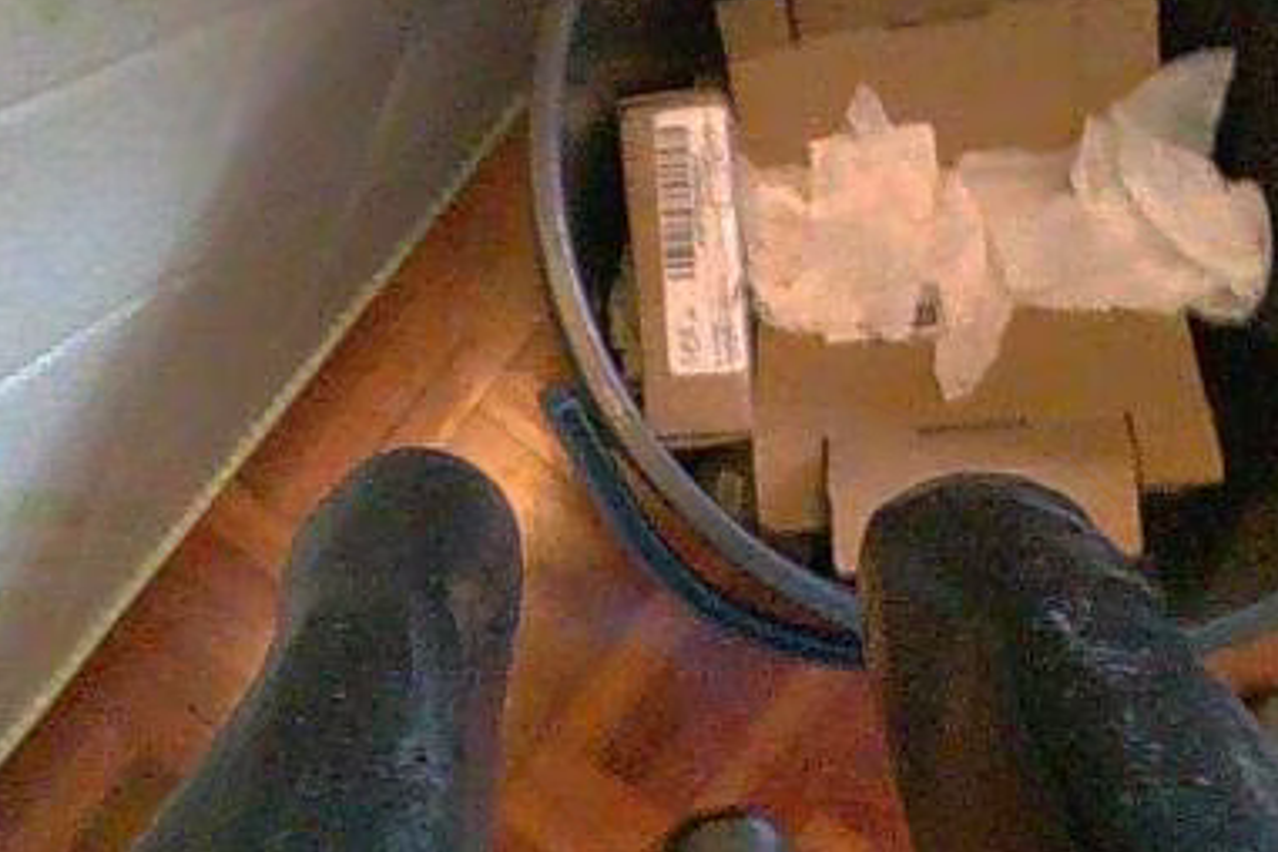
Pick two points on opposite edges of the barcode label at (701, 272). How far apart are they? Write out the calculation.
True span ~ 9.7 cm
Endpoints: (687, 110), (710, 374)
Span in the image = sqrt((710 - 687)**2 + (374 - 110)**2) = 265 px
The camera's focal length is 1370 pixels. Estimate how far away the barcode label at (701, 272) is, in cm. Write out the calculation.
Depth = focal length * true span / span in the image = 1370 * 9.7 / 265 = 50.1 cm
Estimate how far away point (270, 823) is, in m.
0.06
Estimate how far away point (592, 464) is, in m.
0.41
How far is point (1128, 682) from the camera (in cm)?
7.1
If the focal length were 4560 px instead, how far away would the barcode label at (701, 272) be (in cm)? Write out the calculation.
Depth = focal length * true span / span in the image = 4560 * 9.7 / 265 = 166.9 cm
